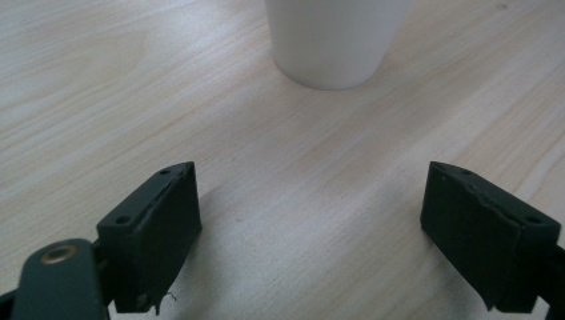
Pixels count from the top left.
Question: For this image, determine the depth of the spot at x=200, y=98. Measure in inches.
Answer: 5.3 inches

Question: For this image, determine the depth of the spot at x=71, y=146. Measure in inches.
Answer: 4.8 inches

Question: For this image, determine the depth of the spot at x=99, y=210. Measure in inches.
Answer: 4.3 inches

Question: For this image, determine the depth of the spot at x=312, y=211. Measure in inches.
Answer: 4.2 inches

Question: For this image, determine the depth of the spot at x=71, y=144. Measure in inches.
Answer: 4.9 inches

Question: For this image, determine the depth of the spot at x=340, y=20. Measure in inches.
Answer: 4.0 inches

